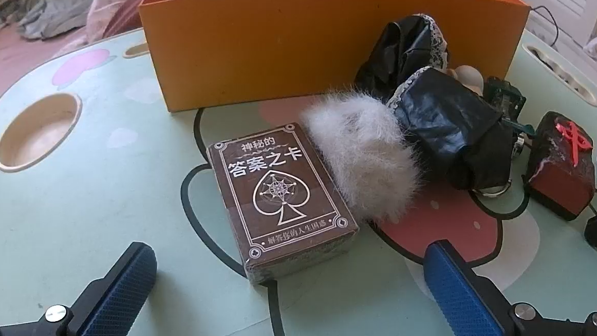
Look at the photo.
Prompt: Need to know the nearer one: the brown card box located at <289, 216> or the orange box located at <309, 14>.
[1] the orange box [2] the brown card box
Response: [2]

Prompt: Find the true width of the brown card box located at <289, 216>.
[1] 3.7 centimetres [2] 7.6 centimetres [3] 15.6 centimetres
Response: [1]

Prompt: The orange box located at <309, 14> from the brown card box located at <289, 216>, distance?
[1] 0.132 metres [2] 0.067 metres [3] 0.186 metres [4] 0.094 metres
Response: [4]

